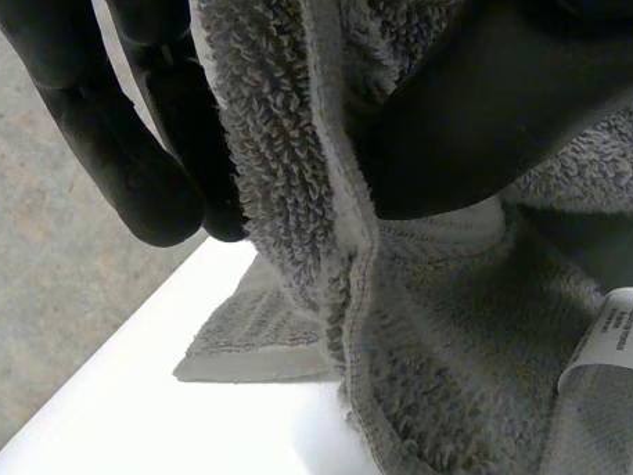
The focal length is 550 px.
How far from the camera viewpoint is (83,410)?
21.67 inches

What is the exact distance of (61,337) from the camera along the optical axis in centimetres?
62.6

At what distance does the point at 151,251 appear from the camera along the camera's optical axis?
2.137 ft

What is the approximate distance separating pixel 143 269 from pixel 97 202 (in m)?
0.09

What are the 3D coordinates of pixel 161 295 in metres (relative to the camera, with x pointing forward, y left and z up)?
(0.635, 0.181, -0.068)

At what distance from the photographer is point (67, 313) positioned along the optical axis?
626mm

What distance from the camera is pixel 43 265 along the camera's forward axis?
2.004 feet

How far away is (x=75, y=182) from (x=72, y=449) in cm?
28.6

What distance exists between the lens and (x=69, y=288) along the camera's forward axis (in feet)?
2.05

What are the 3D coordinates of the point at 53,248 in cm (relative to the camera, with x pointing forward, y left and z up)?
(61.3, 29.7, -1.3)

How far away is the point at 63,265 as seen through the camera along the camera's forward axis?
24.33 inches

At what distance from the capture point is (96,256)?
630 millimetres

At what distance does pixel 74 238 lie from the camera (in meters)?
0.62

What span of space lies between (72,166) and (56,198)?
0.132 feet

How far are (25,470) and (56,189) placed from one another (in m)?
0.30

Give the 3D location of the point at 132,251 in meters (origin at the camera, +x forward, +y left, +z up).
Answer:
(0.644, 0.218, -0.016)
